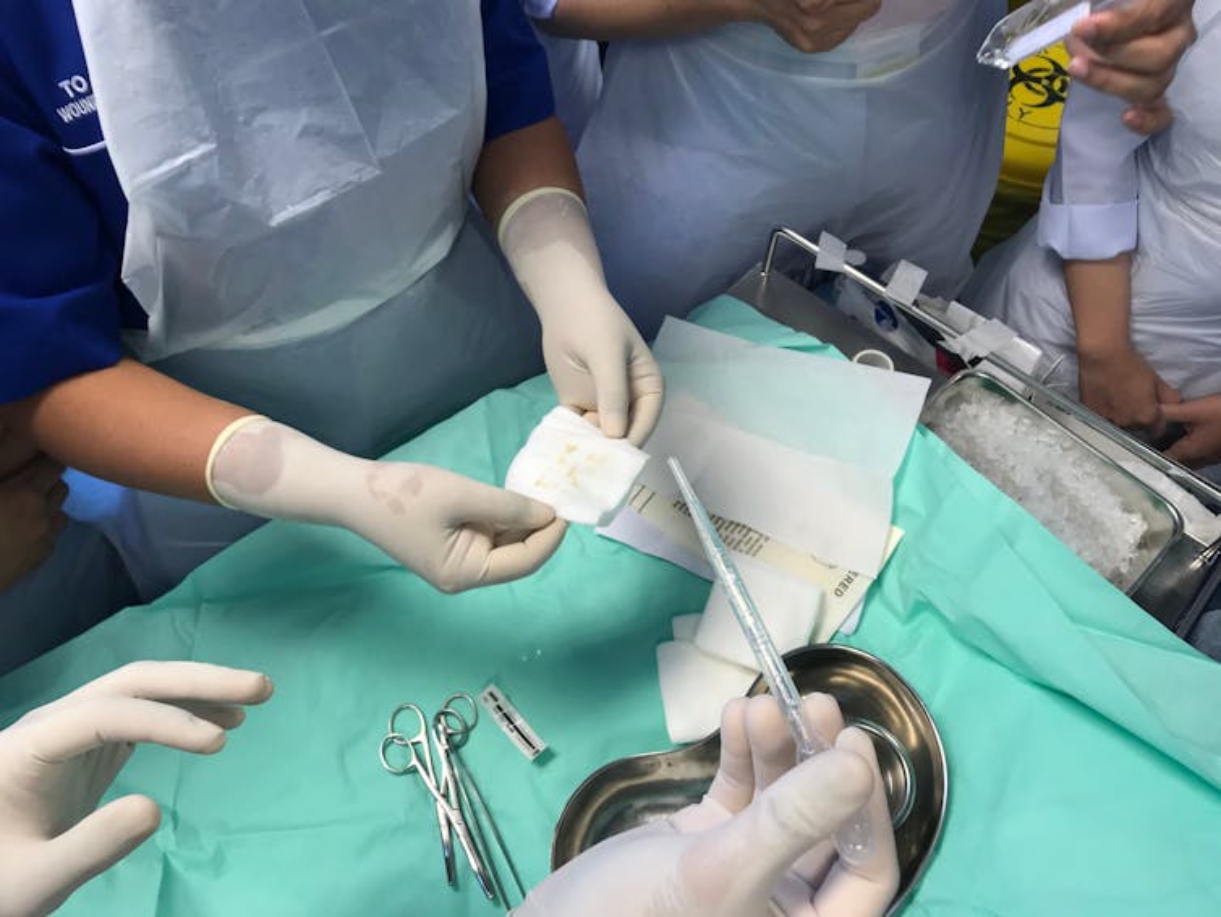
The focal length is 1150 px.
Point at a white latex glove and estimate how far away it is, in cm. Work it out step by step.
Position in the image: (386, 504)
Edges: (211, 456), (551, 553)
Span in pixels = √((551 - 211)² + (553 - 456)²) = 354 px
Actual span ≈ 22.3 cm
Depth = focal length × actual span / span in pixels = 1150 × 22.3 / 354 = 72.4 cm
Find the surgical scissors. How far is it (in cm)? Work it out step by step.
Position in the image: (467, 784)
Edges: (446, 699), (507, 904)
Span in pixels = √((507 - 446)² + (904 - 699)²) = 214 px
Actual span ≈ 14.1 cm
Depth = focal length × actual span / span in pixels = 1150 × 14.1 / 214 = 75.8 cm
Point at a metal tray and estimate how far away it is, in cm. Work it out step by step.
Position in the image: (1101, 470)
Edges: (943, 386), (1176, 541)
Span in pixels = √((1176 - 943)² + (541 - 386)²) = 280 px
Actual span ≈ 20.0 cm
Depth = focal length × actual span / span in pixels = 1150 × 20.0 / 280 = 82.1 cm
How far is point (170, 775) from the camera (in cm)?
74.1
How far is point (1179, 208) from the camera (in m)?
0.99
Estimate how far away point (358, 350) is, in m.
0.85
